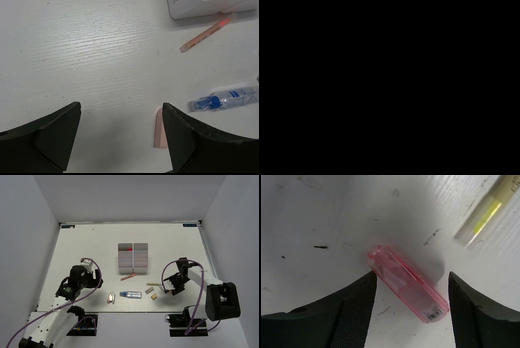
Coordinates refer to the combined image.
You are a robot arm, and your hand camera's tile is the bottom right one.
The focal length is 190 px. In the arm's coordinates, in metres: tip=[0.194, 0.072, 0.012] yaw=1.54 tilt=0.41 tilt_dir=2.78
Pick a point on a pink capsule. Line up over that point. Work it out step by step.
Pink capsule: at (408, 283)
Going straight down, the gripper lands at: (411, 275)
Error right in the picture ≈ -0.003 m
Error up in the picture ≈ -0.003 m
Picture right, in the arm's axes = (cos(yaw), sin(yaw)) = (cos(1.54), sin(1.54)) = (0.031, 1.000)
Picture up, in the arm's axes = (-sin(yaw), cos(yaw)) = (-1.000, 0.031)
Move = error right · picture right + error up · picture up = -0.003 · (0.031, 1.000) + (-0.003) · (-1.000, 0.031) = (0.003, -0.003) m
New position = tip + move = (0.194, 0.072) + (0.003, -0.003) = (0.197, 0.069) m
Length of the move = √(0.003² + (-0.003)²) = 0.004 m
Lined up already (within 0.02 m)? 0.004 < 0.02, so yes
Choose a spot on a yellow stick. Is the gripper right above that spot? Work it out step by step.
Yellow stick: at (508, 186)
Going straight down, the gripper lands at: (411, 275)
Error right in the picture ≈ 0.063 m
Error up in the picture ≈ 0.065 m
Picture right, in the arm's axes = (cos(yaw), sin(yaw)) = (cos(1.54), sin(1.54)) = (0.031, 1.000)
Picture up, in the arm's axes = (-sin(yaw), cos(yaw)) = (-1.000, 0.031)
Move = error right · picture right + error up · picture up = 0.063 · (0.031, 1.000) + 0.065 · (-1.000, 0.031) = (-0.063, 0.065) m
New position = tip + move = (0.194, 0.072) + (-0.063, 0.065) = (0.131, 0.137) m
Length of the move = √((-0.063)² + 0.065²) = 0.091 m
Lined up (within 0.02 m)? 0.091 ≥ 0.02, so no
